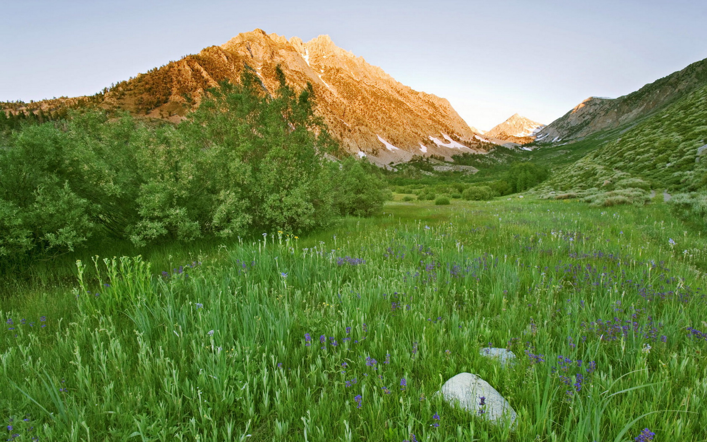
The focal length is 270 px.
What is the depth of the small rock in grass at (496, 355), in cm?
247.9
